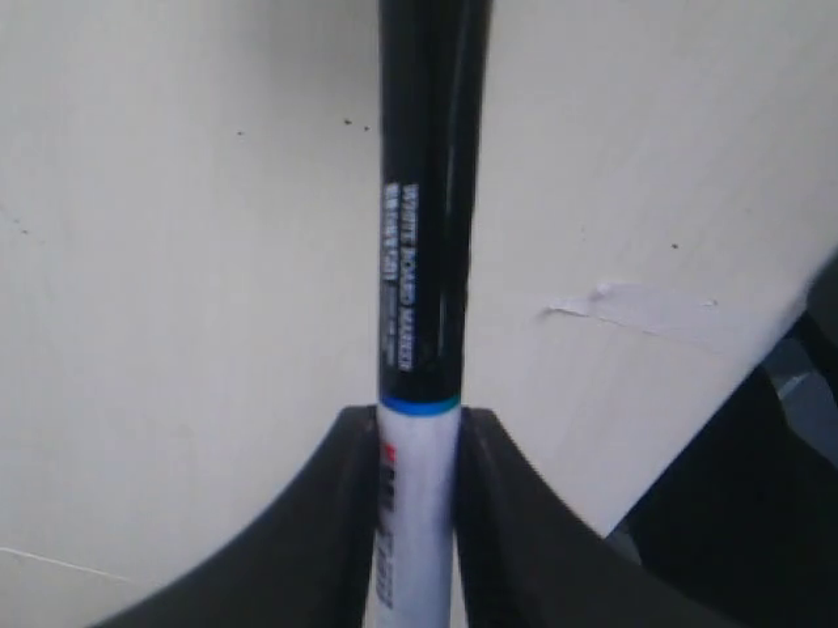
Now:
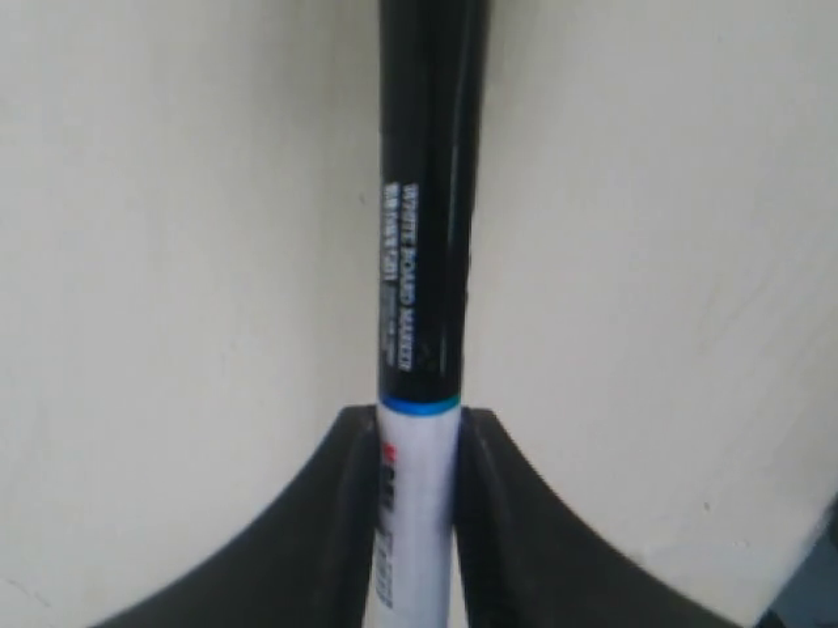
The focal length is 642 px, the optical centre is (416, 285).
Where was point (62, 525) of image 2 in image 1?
[60, 147]
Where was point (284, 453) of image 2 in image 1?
[259, 99]
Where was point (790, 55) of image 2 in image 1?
out of view
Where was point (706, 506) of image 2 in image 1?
[681, 249]
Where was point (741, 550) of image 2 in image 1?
[715, 314]
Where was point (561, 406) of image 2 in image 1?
[536, 86]
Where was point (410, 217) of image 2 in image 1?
moved
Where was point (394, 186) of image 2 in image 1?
moved
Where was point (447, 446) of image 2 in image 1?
moved
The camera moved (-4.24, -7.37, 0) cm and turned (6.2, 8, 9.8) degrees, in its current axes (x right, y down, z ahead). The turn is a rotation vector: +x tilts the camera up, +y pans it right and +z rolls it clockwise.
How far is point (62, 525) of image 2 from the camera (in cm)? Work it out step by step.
Same point in image 1: (60, 147)
Lens distortion: small
Without the rotation = (60, 147) rotated by (-6.2, -8, -9.8) degrees = (-76, 284)
Parallax in y = 284 - 525 = -241 px
Pixels from centre = 284 - 285 = -1 px
Depth = (focal length · move down - pixels from centre · move ahead) / parallax = (642 · (-7.37) - (-1) · 0) / (-241) = (-4731.54 - 0) / (-241) = -4731.54 / (-241) = 19.6 cm
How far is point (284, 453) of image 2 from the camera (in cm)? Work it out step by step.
Same point in image 1: (259, 99)
Lens distortion: small
Without the rotation = (259, 99) rotated by (-6.2, -8, -9.8) degrees = (140, 203)
Parallax in y = 203 - 453 = -250 px
Pixels from centre = 203 - 285 = -82 px
Depth = (focal length · move down - pixels from centre · move ahead) / parallax = (642 · (-7.37) - (-82) · 0) / (-250) = (-4731.54 - 0) / (-250) = -4731.54 / (-250) = 18.9 cm
